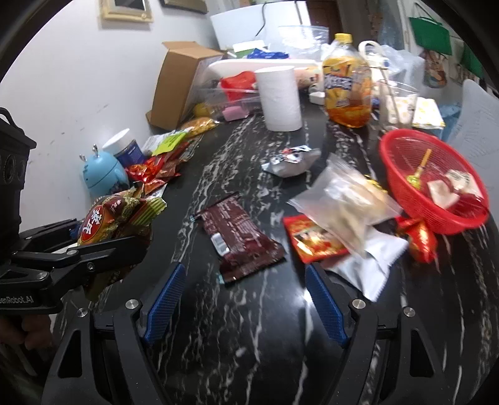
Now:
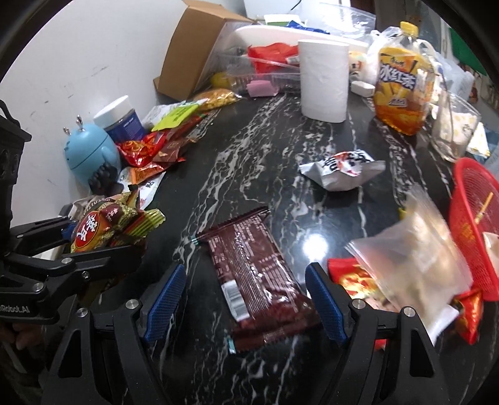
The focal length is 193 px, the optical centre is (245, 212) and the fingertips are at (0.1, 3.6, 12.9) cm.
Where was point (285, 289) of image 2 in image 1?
[250, 232]
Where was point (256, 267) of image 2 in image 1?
[231, 223]
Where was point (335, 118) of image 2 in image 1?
[291, 127]
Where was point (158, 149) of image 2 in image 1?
[159, 169]
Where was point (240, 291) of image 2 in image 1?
[223, 238]
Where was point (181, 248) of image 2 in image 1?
[183, 229]
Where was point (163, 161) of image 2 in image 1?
[164, 176]
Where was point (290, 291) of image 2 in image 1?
[254, 233]
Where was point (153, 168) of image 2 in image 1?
[156, 182]
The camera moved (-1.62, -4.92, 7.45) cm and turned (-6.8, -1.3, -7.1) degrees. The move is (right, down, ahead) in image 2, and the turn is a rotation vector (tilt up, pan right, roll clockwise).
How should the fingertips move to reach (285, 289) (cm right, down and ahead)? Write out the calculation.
In image 1: (250, 232)
Lens distortion: too large to triangulate
Depth by eye ≈ 11.1 cm
Right of the camera ≈ 2.5 cm
Down from the camera ≈ 4.8 cm
From the fingertips = (right, down, depth) − fingertips = (2.5, 4.8, 11.1) − (0.1, 3.6, 12.9) = (2.4, 1.2, -1.8) cm
Between the fingers? maybe
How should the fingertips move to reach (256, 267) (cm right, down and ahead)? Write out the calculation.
In image 1: (231, 223)
Lens distortion: small
Without the rotation = (231, 223) rotated by (6.8, 1.3, 7.1) degrees = (236, 199)
Shift in y = 199 − 267 = -68 px
Pixels from centre = 199 − 212 = -13 px
Depth = (focal length × move down − pixels from centre × move ahead) / shift = (193 × (-4.92) − (-13) × 7.45) / (-68) = (-949.56 − (-96.85)) / (-68) = -852.71 / (-68) = 12.5 cm
Right of the camera = (x − centre x) × depth / focal length = (256 − 245) × 12.5 / 193 = 0.7 cm
Down from the camera = (y − centre y) × depth / focal length = (267 − 212) × 12.5 / 193 = 3.6 cm
From the fingertips = (right, down, depth) − fingertips = (0.7, 3.6, 12.5) − (0.1, 3.6, 12.9) = (0.6, 0.0, -0.4) cm
Between the fingers? yes
